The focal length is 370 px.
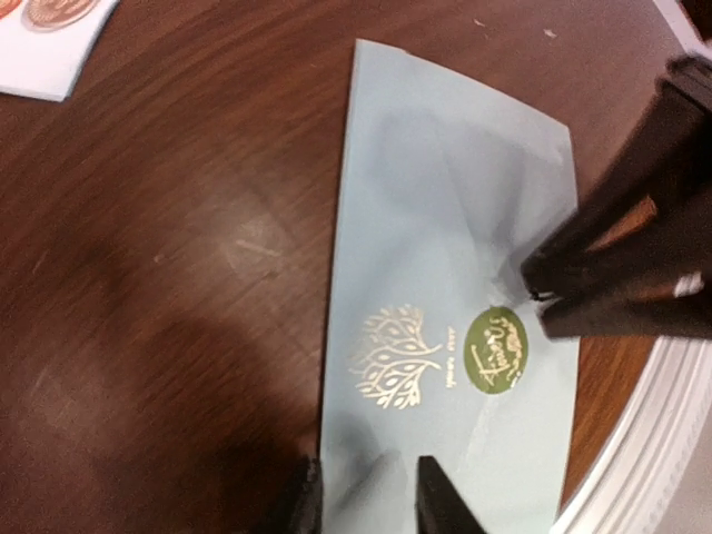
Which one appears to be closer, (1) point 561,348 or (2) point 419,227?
(2) point 419,227

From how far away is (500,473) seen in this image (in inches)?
4.86

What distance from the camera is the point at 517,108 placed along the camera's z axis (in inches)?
5.78

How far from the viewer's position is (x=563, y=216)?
149 mm

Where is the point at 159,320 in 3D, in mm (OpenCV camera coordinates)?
(-55, 11, 90)

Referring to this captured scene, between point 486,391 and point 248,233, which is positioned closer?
point 248,233

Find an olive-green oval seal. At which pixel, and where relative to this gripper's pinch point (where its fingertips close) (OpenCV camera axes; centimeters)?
[496,349], offset (4.6, -2.7, 3.5)

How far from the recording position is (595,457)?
0.488 feet

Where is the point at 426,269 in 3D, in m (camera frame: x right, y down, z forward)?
(0.020, -0.003, 0.120)

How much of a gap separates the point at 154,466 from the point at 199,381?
0.030 metres

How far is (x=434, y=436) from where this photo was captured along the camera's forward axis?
0.115m

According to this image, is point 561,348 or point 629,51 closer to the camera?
point 561,348

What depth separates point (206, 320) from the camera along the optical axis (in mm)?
95

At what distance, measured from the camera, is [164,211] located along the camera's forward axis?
0.093m

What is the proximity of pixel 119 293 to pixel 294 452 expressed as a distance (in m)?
0.067

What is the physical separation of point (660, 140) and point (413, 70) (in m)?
0.091

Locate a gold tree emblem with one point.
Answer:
(389, 355)

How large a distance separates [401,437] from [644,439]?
17.3cm

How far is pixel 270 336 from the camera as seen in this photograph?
0.101 metres
